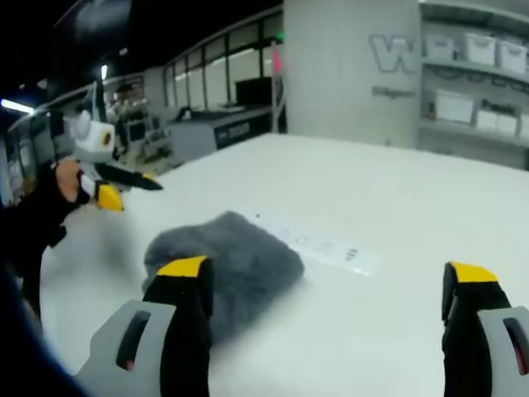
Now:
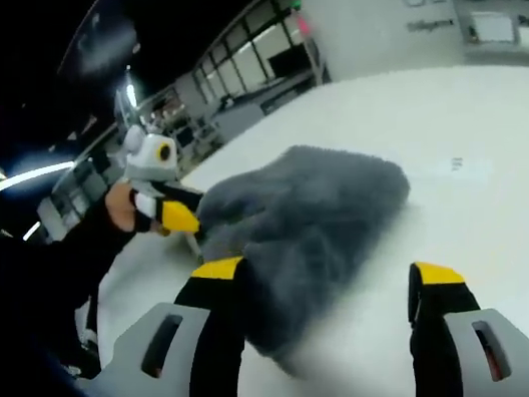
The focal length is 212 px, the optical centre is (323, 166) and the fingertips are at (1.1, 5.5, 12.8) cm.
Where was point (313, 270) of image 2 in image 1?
[229, 312]
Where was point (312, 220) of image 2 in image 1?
[231, 280]
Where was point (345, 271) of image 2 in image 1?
[248, 317]
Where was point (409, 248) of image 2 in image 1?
[295, 313]
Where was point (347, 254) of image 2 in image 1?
[252, 308]
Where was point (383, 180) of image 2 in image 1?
[284, 263]
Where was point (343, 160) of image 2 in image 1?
[260, 239]
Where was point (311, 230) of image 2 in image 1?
[229, 287]
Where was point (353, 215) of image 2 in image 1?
[258, 283]
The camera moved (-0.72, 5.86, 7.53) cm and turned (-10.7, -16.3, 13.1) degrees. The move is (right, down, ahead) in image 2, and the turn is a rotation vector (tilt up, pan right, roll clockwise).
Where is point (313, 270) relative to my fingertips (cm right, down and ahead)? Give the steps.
Same point in image 1: (229, 312)
Lens distortion: too large to triangulate
Depth by eye: about 12.7 cm
Right of the camera: about -0.6 cm
Down from the camera: about 6.8 cm
Offset = (right, down, depth) - fingertips = (-0.6, 6.8, 12.7) - (1.1, 5.5, 12.8) = (-1.7, 1.3, -0.1) cm
Between the fingers? maybe
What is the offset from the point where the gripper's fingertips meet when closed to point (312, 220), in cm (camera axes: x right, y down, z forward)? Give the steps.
Same point in image 1: (231, 280)
Lens distortion: too large to triangulate
Depth by eye: about 14.7 cm
Right of the camera = (x - centre x) * depth / focal length = (312 - 323) * 14.7 / 212 = -0.8 cm
Down from the camera = (y - centre y) * depth / focal length = (220 - 166) * 14.7 / 212 = 3.7 cm
Offset = (right, down, depth) - fingertips = (-0.8, 3.7, 14.7) - (1.1, 5.5, 12.8) = (-1.9, -1.8, 1.9) cm
Between the fingers? no
